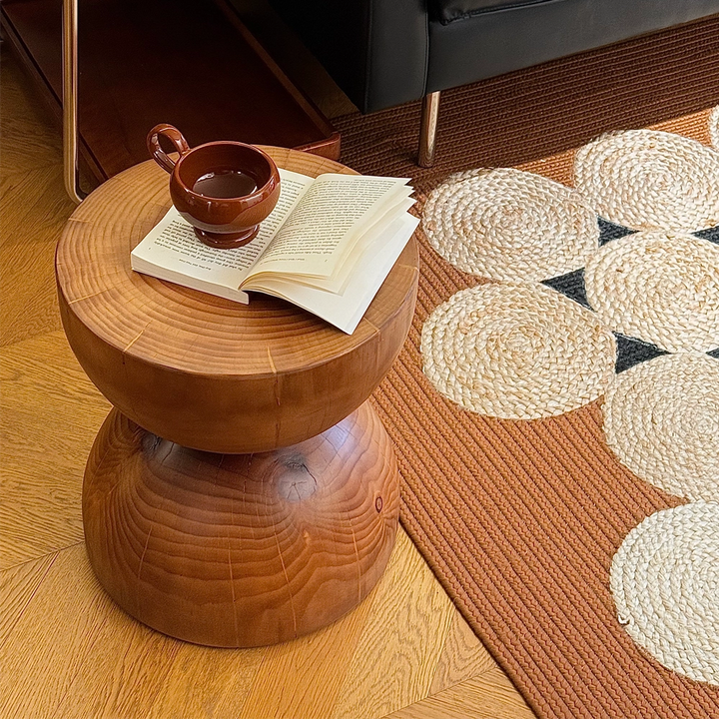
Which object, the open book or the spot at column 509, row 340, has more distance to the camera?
the spot at column 509, row 340

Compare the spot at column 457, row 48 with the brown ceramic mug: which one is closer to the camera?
the brown ceramic mug

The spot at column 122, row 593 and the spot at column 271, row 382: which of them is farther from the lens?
the spot at column 122, row 593

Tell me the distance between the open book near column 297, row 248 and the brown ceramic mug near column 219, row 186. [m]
0.10 m

